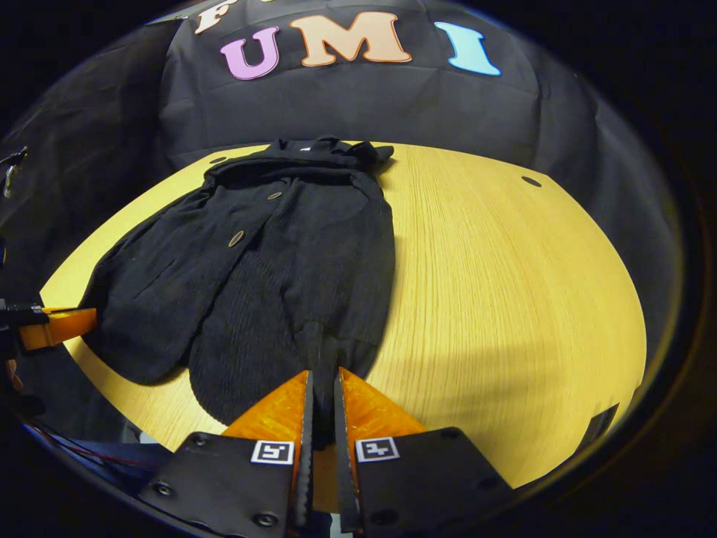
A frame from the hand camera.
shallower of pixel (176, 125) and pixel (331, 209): Pixel (331, 209).
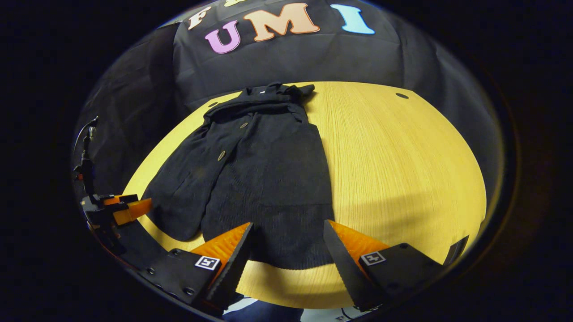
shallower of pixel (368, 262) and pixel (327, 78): Pixel (368, 262).
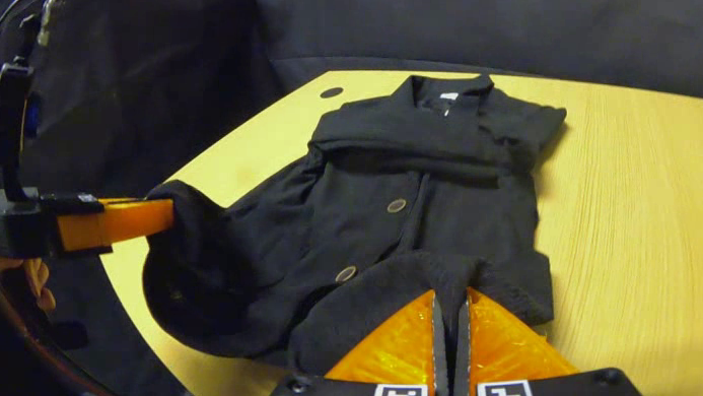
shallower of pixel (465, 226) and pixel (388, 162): Pixel (465, 226).
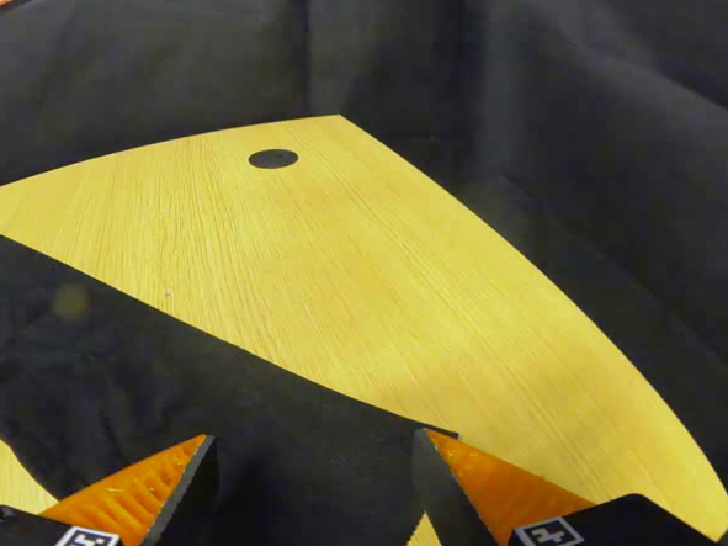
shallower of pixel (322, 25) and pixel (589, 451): Pixel (589, 451).
